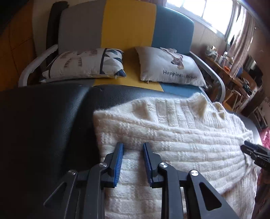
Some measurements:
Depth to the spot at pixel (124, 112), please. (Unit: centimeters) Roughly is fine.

15

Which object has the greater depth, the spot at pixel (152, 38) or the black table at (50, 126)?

spot at pixel (152, 38)

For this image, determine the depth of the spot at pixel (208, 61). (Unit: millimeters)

890

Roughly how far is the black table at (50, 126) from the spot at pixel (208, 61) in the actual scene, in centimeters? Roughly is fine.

149

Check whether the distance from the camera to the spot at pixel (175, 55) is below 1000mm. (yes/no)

yes

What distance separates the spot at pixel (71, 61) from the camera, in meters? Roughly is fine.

0.44

